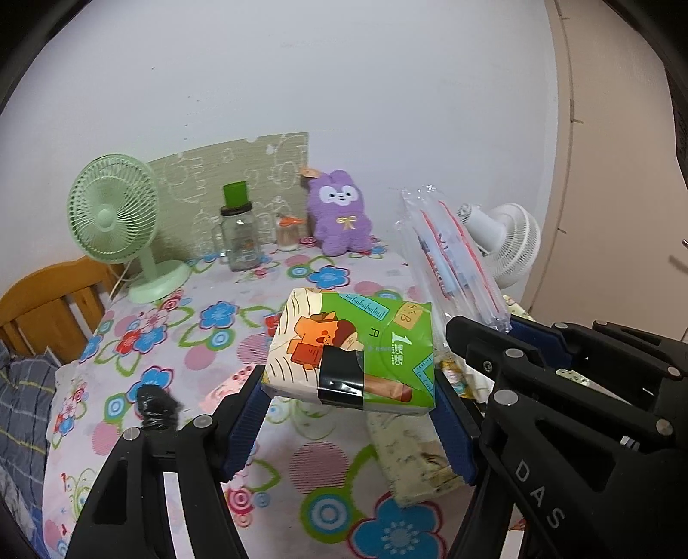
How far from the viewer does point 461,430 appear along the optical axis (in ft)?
0.225

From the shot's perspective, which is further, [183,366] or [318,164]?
[318,164]

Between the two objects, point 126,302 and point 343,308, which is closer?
point 343,308

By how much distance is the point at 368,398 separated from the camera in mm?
95

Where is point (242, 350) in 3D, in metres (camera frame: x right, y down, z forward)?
(-0.147, 0.070, 0.347)

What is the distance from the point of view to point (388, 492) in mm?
193

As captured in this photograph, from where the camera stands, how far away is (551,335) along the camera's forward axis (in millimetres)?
86

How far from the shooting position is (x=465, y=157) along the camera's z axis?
0.706 meters

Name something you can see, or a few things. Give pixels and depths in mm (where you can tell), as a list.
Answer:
- small toothpick jar (288, 232): 592 mm
- flowered table (207, 344): 355 mm
- green lid (235, 194): 463 mm
- green desk fan (116, 219)
- green tissue pack (351, 355): 106 mm
- purple plush rabbit (340, 219): 564 mm

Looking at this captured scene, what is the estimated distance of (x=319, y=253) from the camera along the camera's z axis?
0.601 meters

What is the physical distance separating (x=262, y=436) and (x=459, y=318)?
234mm

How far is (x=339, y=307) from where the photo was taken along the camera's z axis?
0.403ft

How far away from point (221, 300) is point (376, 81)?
65.0cm

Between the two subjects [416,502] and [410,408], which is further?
[416,502]

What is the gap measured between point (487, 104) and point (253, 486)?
1087 millimetres

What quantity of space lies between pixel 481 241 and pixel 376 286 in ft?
1.372

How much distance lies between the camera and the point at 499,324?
10.7 cm

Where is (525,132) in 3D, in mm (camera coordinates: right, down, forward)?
(697, -656, 698)
